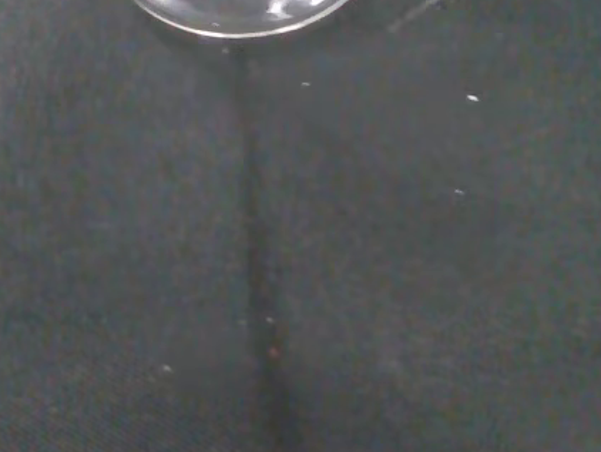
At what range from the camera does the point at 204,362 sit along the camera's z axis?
0.155 metres

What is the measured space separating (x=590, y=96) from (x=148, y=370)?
0.108 metres

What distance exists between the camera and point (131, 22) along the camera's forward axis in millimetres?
193

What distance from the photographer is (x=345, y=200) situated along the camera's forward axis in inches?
6.79

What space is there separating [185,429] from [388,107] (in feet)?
0.260

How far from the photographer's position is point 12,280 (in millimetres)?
161

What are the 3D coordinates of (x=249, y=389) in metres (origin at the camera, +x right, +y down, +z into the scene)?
(-0.009, 0.029, 0.153)

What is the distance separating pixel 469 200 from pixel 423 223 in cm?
1.1

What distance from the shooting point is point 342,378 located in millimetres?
155

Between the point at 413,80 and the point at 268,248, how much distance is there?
0.052 metres

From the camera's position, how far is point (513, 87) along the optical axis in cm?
18.8

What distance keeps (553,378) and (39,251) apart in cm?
9.6

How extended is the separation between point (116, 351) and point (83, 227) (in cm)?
2.7

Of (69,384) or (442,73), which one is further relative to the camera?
(442,73)

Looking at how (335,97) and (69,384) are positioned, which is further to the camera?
(335,97)

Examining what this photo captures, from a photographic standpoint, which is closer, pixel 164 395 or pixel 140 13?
pixel 164 395

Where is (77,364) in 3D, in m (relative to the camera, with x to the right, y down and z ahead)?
(-0.040, 0.025, 0.154)

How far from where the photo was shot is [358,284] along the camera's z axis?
164 mm

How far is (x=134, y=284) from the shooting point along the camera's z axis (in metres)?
0.162

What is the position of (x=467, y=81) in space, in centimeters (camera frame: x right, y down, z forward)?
(3.6, -3.1, 18.8)

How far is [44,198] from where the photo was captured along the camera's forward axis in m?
0.170
